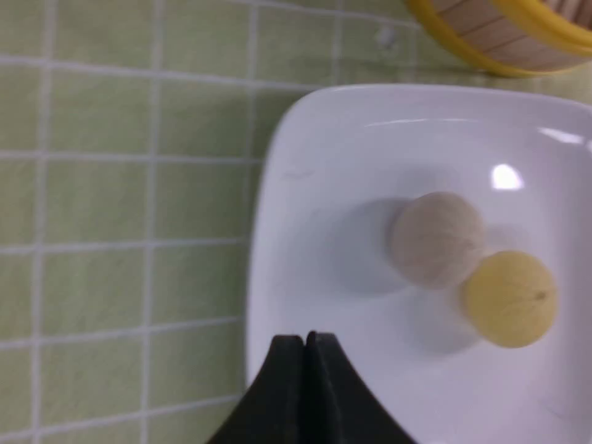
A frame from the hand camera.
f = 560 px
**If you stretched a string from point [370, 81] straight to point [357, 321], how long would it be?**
13.4 centimetres

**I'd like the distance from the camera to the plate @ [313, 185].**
29.6 centimetres

